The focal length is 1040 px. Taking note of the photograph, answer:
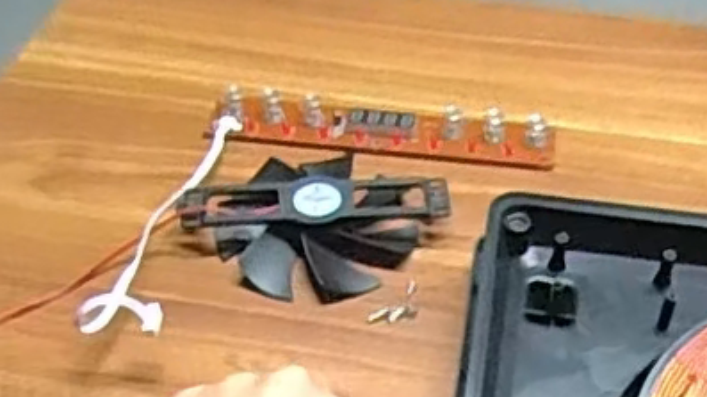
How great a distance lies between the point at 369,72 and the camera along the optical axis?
0.682 metres

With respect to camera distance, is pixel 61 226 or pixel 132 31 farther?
pixel 132 31

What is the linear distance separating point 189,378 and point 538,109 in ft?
0.911

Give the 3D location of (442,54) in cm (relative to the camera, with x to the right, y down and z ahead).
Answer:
(6.0, -9.6, 69.5)

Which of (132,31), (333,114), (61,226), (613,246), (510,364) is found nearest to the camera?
(510,364)

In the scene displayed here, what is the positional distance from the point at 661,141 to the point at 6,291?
378 mm

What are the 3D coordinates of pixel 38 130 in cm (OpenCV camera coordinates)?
(-18.8, -4.0, 63.2)

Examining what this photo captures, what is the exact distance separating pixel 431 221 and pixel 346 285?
65 millimetres

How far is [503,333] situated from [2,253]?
266 mm

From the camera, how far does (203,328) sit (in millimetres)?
513

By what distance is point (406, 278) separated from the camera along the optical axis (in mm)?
535

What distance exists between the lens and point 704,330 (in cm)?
42.4

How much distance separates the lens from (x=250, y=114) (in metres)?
0.632

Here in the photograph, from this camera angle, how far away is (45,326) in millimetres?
513

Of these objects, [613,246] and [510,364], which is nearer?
[510,364]

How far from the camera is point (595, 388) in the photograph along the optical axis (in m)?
0.442

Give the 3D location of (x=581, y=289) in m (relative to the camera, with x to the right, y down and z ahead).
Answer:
(0.108, 0.043, 0.488)

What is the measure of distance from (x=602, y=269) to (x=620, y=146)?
5.36 inches

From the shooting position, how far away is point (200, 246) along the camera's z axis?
56.2 centimetres

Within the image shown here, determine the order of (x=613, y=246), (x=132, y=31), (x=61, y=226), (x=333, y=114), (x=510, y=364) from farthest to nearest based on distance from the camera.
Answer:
1. (x=132, y=31)
2. (x=333, y=114)
3. (x=61, y=226)
4. (x=613, y=246)
5. (x=510, y=364)

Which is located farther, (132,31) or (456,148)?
(132,31)

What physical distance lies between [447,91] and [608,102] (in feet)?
0.329

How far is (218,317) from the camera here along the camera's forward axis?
0.517 m
